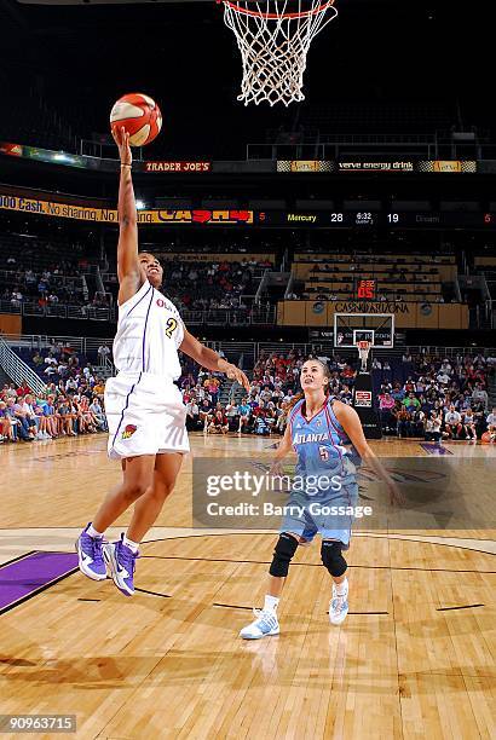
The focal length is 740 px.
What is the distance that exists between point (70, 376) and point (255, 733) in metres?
20.6

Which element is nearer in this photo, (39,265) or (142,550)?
(142,550)

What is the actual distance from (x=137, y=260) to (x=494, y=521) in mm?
6111

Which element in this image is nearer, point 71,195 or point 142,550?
point 142,550

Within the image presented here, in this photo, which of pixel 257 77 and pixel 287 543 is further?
pixel 257 77

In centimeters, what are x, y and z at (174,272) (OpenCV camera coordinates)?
(-316, -421, 3181)

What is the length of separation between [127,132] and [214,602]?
3143 mm

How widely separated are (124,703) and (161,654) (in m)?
0.70

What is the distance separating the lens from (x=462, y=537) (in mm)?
7637

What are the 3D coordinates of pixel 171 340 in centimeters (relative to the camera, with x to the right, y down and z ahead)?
(-45, -18, 435)

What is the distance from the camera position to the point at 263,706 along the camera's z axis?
3.32 m

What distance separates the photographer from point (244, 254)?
3359 cm

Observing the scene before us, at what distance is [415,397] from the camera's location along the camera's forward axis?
22.1 meters

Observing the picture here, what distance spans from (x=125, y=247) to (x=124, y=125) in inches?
31.3

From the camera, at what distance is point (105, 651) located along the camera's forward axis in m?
4.02

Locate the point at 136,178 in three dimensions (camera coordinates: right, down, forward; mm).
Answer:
(-4736, -8115, 31172)

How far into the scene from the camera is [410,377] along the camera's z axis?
23.8m

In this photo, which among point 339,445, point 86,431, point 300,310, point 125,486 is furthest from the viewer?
point 300,310

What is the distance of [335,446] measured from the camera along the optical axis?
4.74 meters

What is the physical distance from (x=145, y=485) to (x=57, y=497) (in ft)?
20.3

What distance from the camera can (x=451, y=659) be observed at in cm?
399

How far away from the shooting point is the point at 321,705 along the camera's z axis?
3352 mm

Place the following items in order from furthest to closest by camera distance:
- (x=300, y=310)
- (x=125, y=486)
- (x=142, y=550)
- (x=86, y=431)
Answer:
(x=300, y=310)
(x=86, y=431)
(x=142, y=550)
(x=125, y=486)
